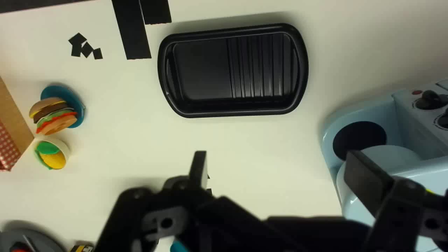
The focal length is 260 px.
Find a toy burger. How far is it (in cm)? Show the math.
Position in the image: (51, 114)
Edges: (46, 98), (59, 130)
Span in the image = sqrt((59 - 46)^2 + (130 - 98)^2) = 35 px
Real span ≈ 6.9 cm
Depth = focal length * real span / span in the image = 260 * 6.9 / 35 = 51.3 cm
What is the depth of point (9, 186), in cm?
73.1
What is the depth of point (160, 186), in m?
0.633
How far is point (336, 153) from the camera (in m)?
0.461
